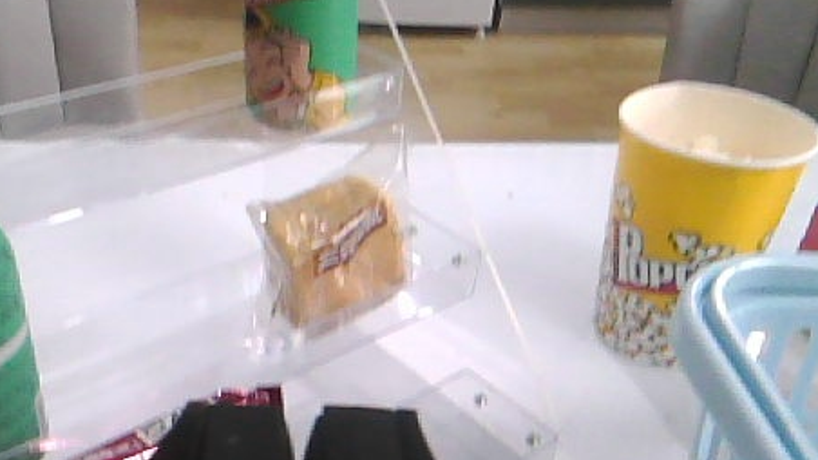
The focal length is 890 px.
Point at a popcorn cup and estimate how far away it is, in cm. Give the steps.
Location: (717, 136)
Opposite edges: (602, 341), (740, 90)
Apparent size = √((740 - 602)² + (341 - 90)²) = 286 px
Physical size ≈ 19.6 cm
Distance from the camera = focal length · physical size / apparent size = 890 · 19.6 / 286 = 61.0 cm
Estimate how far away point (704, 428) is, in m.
0.419
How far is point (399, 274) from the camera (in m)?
0.510
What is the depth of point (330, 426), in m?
0.106
